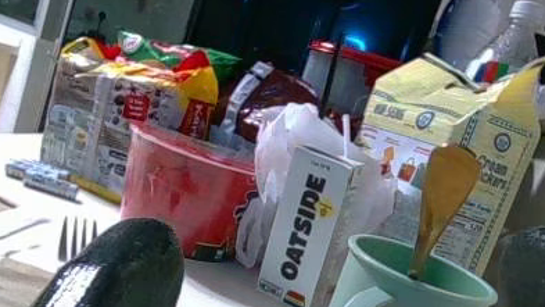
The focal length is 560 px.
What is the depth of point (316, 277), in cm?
40.9
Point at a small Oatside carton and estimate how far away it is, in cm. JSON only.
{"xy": [308, 235], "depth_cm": 40.6}
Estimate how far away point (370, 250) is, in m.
0.33
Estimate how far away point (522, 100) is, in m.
0.41
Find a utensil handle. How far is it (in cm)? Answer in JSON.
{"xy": [368, 303], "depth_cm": 25.7}
